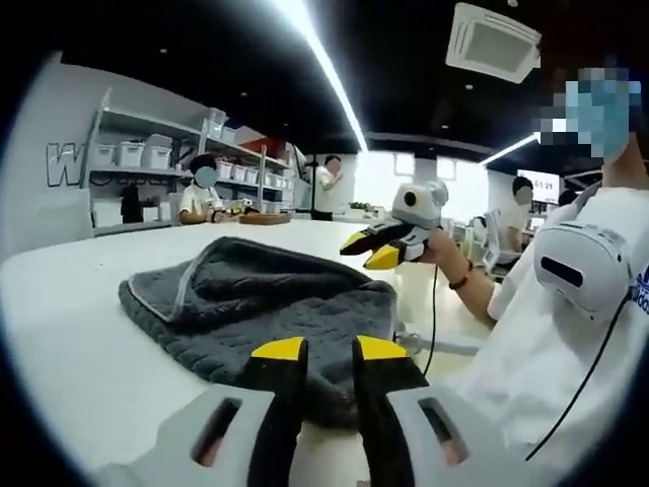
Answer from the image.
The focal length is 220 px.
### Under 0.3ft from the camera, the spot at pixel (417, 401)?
yes

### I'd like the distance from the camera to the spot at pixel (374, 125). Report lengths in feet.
13

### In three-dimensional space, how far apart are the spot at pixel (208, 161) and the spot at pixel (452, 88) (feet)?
10

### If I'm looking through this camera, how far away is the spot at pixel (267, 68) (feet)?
7

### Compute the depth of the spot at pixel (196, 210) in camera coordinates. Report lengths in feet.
5

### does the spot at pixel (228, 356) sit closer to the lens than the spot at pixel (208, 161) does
yes

